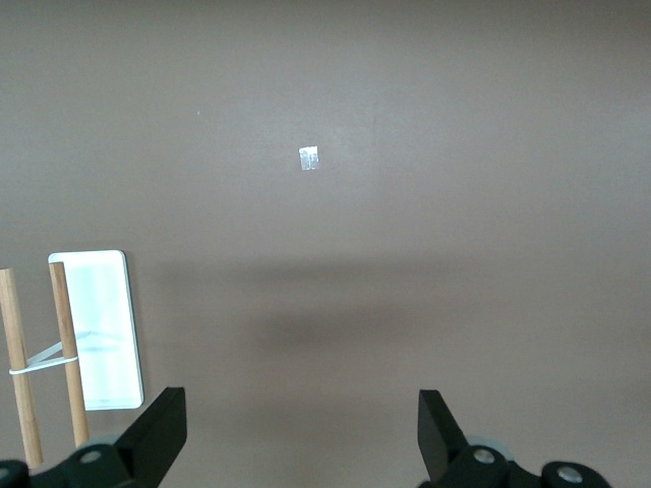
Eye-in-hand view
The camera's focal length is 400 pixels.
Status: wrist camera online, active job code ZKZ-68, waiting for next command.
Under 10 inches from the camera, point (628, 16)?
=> no
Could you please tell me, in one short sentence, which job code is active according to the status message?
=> The active job code is ZKZ-68.
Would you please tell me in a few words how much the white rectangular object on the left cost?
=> Sorry, the photo can't tell.
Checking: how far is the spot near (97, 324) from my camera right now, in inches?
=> 23 inches
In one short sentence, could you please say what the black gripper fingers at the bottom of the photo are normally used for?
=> They are normally used for grasping and holding objects.
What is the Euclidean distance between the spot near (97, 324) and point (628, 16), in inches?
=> 33 inches
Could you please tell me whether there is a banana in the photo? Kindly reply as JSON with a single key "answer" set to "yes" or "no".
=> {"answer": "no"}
